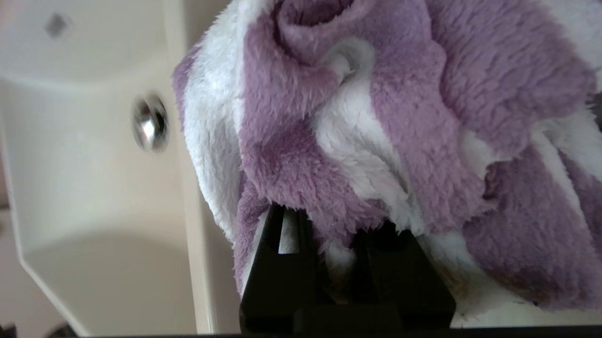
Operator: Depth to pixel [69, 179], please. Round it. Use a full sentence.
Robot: Measured from the camera, pixel [69, 179] is 21 in away.
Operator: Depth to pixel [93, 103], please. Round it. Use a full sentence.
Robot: Measured from the camera, pixel [93, 103] is 18 in away.
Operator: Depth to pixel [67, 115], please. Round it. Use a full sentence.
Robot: Measured from the camera, pixel [67, 115] is 19 in away.
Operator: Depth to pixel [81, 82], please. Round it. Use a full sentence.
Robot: Measured from the camera, pixel [81, 82] is 18 in away.
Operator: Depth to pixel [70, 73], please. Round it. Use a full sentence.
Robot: Measured from the camera, pixel [70, 73] is 17 in away.
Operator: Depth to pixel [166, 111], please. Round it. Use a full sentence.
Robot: Measured from the camera, pixel [166, 111] is 14 in away.
